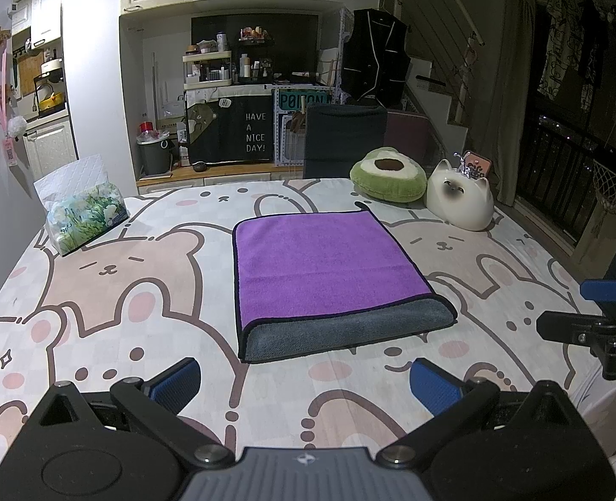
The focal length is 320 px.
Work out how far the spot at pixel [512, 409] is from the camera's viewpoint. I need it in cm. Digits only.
7.7
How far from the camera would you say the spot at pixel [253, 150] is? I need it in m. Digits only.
2.216
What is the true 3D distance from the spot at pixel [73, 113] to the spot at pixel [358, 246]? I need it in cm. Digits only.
220.8
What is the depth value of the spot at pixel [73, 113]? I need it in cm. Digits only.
159.6
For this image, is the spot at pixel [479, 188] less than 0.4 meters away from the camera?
No.
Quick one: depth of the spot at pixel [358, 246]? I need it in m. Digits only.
0.552
